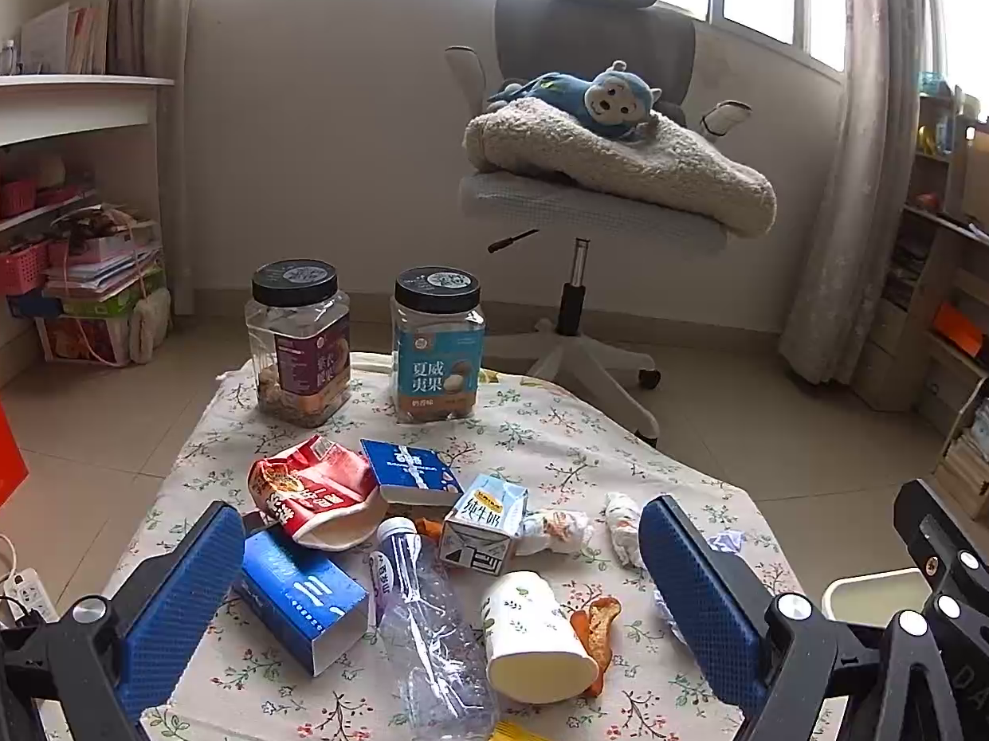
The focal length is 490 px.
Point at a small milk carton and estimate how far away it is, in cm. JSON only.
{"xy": [482, 534], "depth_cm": 33.3}
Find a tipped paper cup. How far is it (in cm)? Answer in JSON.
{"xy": [532, 632], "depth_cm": 26.4}
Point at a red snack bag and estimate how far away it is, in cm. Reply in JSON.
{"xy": [313, 488], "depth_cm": 39.3}
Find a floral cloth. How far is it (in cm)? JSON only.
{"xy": [309, 727], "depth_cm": 24.4}
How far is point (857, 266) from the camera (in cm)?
107.1
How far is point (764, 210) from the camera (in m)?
0.669
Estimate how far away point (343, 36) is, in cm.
109.1
